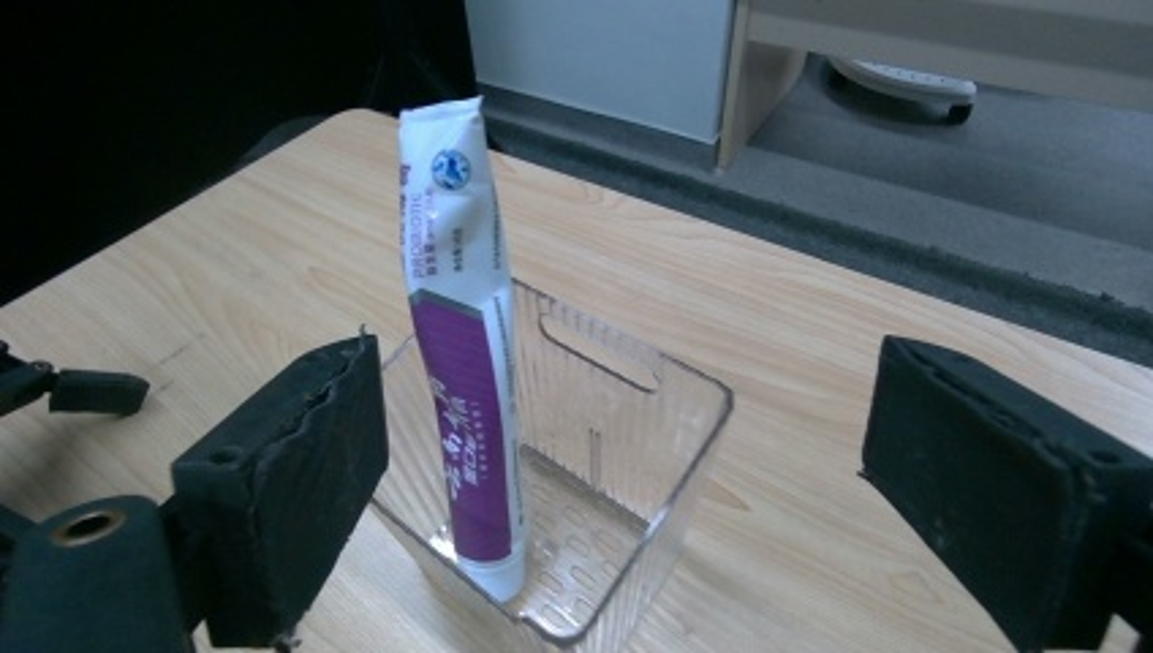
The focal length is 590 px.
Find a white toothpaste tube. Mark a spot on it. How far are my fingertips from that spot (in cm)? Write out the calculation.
Where the fingertips would meet: pixel (622, 360), depth ≈ 11.2 cm
White toothpaste tube: pixel (458, 278), depth ≈ 20.6 cm
Ahead = object depth − fingertip depth = 20.6 − 11.2 = 9.4 cm
Right of the fingertips ≈ -5.0 cm
Down from the fingertips ≈ -2.3 cm
Distance = √(ahead² + right² + down²) = √(9.4² + (-5.0)² + (-2.3)²) = 10.9 cm
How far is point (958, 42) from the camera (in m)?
1.039
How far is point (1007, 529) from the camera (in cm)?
6.8
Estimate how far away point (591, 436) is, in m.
0.256
